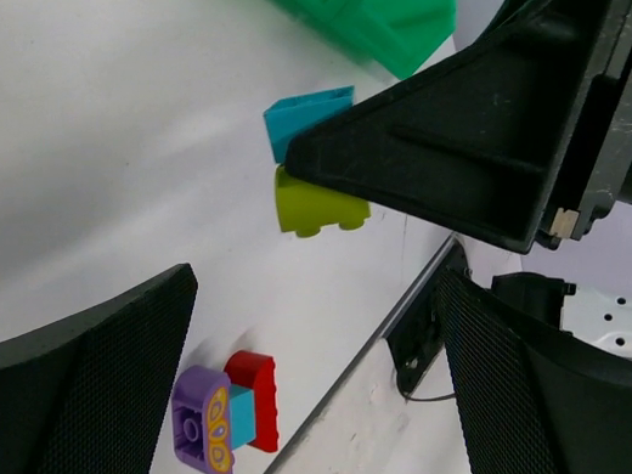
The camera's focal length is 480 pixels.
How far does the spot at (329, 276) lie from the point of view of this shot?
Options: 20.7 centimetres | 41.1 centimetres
41.1 centimetres

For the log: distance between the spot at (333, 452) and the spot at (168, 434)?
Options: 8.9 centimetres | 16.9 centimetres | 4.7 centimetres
16.9 centimetres

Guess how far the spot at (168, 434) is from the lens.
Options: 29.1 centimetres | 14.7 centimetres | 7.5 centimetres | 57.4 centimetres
29.1 centimetres

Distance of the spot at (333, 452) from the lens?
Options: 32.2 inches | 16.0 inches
16.0 inches

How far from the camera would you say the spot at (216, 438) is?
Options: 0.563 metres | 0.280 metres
0.280 metres

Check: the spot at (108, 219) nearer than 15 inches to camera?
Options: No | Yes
Yes

